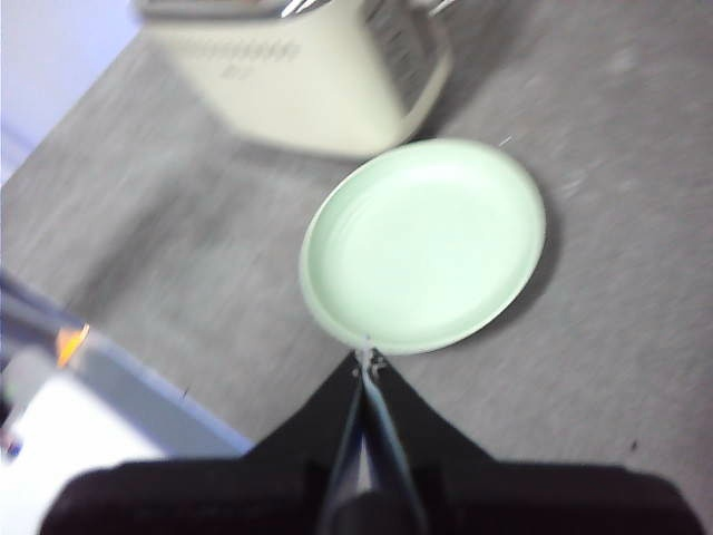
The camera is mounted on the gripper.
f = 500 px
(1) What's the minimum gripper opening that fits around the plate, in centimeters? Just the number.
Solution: 20
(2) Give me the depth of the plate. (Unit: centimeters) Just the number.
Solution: 42
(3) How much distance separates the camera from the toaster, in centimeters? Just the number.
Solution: 40
